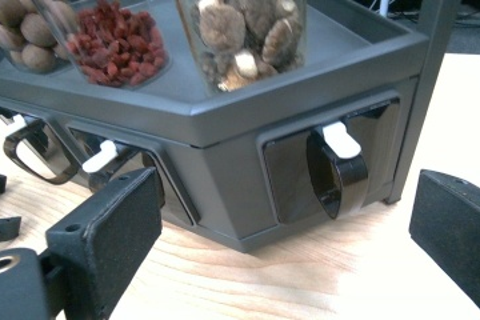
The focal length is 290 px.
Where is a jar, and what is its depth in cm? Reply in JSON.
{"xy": [244, 34], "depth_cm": 13.0}
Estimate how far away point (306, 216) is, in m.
0.206
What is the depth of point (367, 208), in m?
0.250
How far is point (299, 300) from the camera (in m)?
0.210
